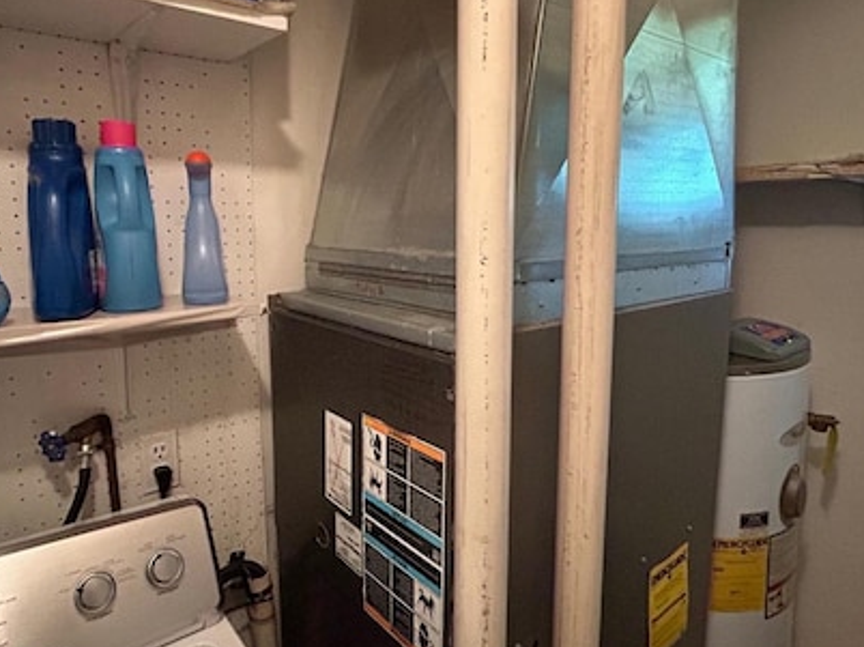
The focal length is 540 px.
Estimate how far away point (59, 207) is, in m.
0.823
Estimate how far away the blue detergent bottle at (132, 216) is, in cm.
86.6
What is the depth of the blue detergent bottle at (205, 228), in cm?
98.6
